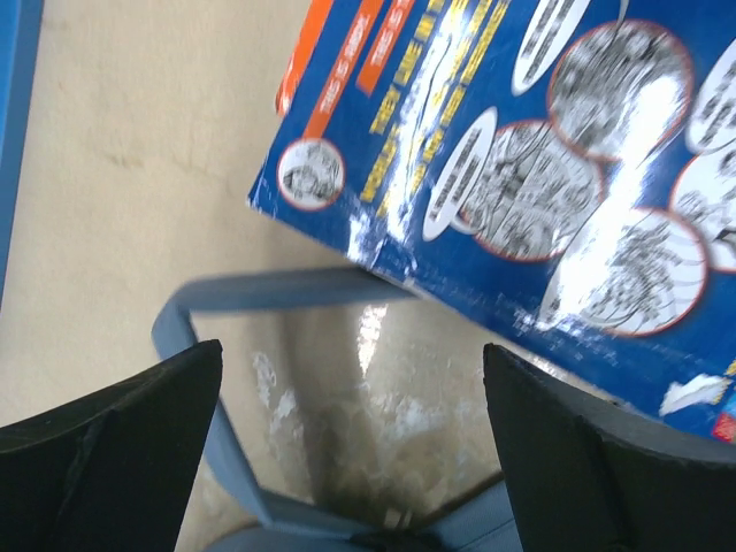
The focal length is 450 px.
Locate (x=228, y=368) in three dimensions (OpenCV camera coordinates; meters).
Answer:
(-0.085, 0.052, 0.260)

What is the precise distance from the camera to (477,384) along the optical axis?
0.230 meters

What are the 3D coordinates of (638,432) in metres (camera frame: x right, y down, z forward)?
(0.046, 0.027, 0.078)

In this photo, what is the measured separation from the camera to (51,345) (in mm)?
285

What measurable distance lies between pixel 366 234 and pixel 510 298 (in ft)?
0.165

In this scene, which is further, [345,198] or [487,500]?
[487,500]

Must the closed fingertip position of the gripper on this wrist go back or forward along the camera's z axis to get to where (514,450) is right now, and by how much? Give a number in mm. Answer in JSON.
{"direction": "back", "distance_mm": 33}

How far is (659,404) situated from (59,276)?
31.6 cm

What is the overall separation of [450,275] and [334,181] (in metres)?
0.049

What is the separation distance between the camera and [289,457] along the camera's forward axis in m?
0.263

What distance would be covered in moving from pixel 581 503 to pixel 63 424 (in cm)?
9.4

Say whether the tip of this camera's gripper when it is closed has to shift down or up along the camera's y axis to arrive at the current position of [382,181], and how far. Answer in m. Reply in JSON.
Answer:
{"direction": "up", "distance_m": 0.056}

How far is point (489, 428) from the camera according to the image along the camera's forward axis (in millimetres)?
233

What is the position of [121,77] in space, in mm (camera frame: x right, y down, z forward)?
(-136, -109, 238)

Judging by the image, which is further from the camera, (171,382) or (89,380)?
(89,380)

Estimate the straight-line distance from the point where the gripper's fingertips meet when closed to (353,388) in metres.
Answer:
0.103

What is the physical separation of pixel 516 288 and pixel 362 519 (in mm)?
190

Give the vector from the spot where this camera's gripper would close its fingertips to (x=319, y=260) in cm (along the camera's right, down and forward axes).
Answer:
(-2.1, -3.4, 8.7)

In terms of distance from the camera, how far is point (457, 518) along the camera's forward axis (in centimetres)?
24.0

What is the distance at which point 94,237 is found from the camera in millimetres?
262

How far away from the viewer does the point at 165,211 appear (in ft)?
0.815

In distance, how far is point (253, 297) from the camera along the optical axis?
0.154 meters

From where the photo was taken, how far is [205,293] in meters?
0.156

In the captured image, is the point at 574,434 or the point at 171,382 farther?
the point at 171,382

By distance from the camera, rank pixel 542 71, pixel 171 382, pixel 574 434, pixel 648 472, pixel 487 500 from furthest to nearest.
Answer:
pixel 487 500 > pixel 542 71 > pixel 171 382 > pixel 574 434 > pixel 648 472

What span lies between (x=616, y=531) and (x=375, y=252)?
9.9cm

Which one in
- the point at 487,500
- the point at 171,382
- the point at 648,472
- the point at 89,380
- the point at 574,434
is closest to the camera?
the point at 648,472
